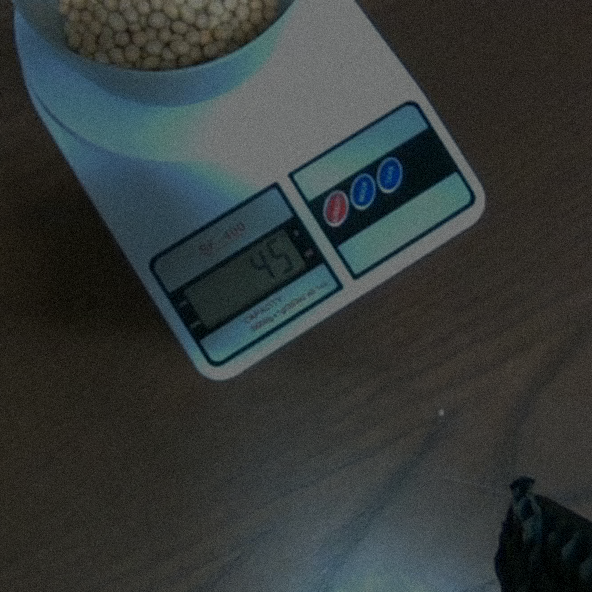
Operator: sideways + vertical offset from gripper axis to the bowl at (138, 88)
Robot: Left: 3.5 centimeters, up: 5.5 centimeters.
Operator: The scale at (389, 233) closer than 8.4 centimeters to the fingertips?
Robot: No.
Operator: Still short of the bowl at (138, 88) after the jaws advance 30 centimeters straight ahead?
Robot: No.
